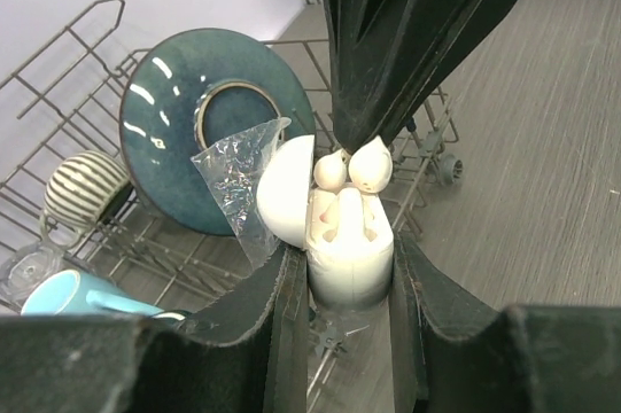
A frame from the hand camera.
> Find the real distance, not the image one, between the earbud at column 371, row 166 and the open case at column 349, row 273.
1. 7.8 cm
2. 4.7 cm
2.
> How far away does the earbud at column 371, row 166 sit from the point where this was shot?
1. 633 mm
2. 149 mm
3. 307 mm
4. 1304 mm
2.
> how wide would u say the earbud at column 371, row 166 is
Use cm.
1.6 cm
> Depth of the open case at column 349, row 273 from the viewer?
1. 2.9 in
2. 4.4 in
2.
